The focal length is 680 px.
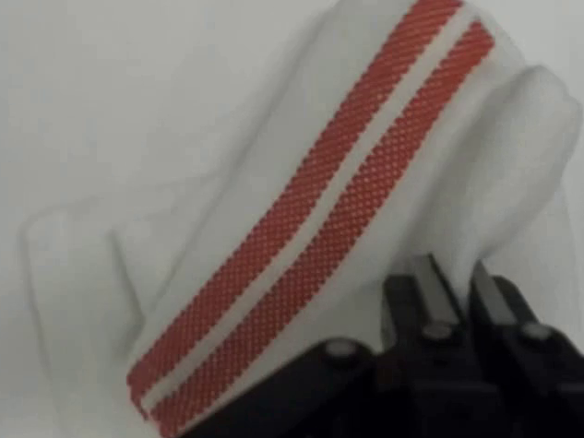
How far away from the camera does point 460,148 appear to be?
0.610ft

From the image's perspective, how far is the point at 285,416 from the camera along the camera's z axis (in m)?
0.10

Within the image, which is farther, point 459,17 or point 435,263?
point 459,17

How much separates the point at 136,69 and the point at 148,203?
0.05 meters

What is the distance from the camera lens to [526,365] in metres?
0.12

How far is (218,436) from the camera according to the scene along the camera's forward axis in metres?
0.10

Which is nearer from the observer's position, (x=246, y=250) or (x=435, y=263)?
(x=435, y=263)

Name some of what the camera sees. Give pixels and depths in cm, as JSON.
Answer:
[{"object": "towel", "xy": [318, 202], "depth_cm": 20.2}]

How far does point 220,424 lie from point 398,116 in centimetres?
11.7

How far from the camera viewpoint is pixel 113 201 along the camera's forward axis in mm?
242

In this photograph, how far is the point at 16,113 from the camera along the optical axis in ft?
0.81

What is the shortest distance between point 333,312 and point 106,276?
3.37 inches

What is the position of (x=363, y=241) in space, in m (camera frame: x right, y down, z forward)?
(0.021, 0.006, 0.195)

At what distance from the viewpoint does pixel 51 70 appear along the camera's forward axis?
0.25 metres

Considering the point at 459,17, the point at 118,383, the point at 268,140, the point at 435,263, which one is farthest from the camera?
the point at 118,383

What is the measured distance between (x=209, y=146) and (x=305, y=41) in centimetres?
5.2

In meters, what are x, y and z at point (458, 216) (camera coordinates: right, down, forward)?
(0.042, -0.001, 0.170)

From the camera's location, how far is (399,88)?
0.19m
